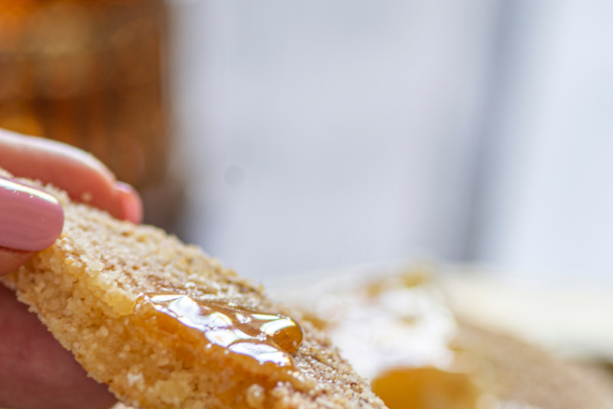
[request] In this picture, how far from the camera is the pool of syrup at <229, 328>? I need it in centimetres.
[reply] Its depth is about 22.5 centimetres.
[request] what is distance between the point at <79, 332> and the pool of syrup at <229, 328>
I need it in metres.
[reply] About 0.022 metres apart.
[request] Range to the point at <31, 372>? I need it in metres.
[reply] Its depth is about 0.264 metres.
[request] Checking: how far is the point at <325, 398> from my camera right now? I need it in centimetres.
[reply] Roughly 22.1 centimetres from the viewpoint.
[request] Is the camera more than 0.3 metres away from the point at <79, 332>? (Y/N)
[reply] N
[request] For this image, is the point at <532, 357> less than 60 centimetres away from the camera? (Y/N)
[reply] Y
